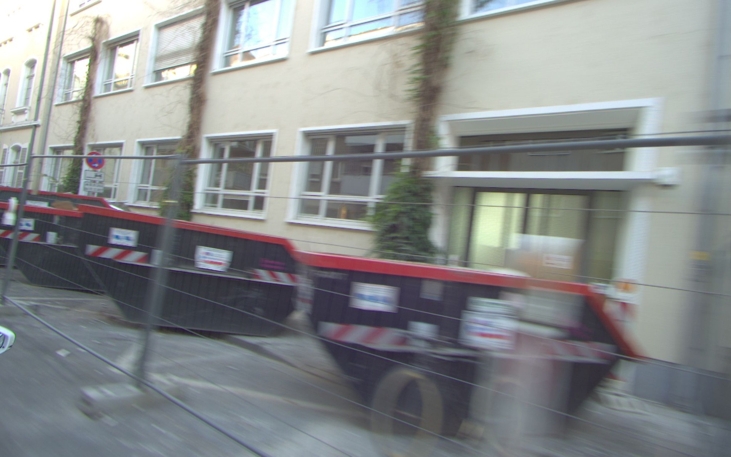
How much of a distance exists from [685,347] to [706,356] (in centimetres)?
22

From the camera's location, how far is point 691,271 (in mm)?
4952

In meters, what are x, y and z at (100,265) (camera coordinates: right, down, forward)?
(-2.59, 0.25, 3.66)

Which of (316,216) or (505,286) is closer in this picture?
(505,286)

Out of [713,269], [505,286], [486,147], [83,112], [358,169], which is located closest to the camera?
[486,147]

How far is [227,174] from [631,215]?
9.42 metres

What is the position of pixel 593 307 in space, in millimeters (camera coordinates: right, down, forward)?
(2226, 647, 3692)

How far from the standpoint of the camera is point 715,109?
116 centimetres

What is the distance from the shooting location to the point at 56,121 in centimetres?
1636

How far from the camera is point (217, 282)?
539cm

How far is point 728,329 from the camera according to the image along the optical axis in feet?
15.4

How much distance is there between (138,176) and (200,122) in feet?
12.3

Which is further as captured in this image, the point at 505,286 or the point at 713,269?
the point at 713,269

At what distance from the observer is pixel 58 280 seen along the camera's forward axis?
23.8 feet

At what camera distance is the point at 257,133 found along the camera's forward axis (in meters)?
9.59

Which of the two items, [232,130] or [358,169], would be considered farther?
[358,169]

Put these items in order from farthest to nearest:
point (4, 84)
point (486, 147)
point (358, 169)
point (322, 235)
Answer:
point (4, 84) > point (358, 169) > point (322, 235) > point (486, 147)

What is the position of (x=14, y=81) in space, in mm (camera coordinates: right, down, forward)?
(-17912, -7664, 19072)

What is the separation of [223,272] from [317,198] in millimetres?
3617

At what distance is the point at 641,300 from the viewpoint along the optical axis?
5223 millimetres

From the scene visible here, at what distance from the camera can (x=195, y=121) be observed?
1072 centimetres

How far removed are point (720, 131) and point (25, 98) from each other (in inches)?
1025

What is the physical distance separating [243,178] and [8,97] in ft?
54.0
